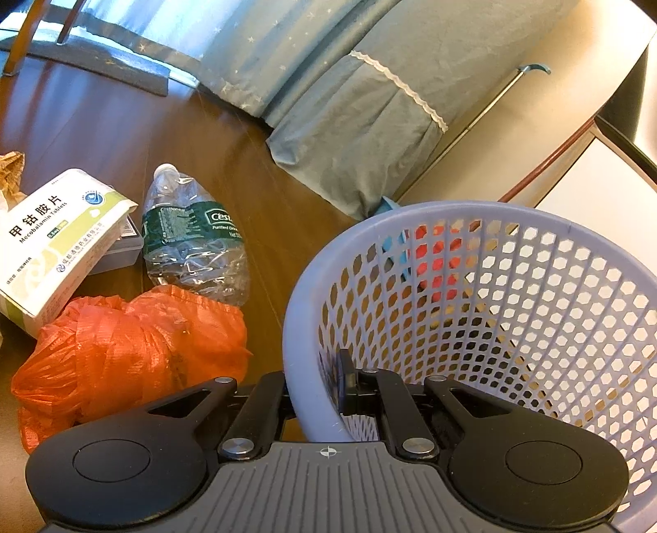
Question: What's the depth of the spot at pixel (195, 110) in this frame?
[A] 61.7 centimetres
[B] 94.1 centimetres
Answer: [A]

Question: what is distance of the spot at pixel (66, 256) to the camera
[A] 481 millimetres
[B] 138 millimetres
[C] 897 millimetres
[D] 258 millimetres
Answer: [B]

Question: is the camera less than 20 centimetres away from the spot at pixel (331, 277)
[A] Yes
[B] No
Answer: [A]

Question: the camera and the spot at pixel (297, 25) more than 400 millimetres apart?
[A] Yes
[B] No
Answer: [A]

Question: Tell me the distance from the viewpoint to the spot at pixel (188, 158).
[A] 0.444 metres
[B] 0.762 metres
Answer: [A]

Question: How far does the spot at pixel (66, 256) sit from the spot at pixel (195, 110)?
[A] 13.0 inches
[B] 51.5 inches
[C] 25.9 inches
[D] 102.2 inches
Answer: [C]

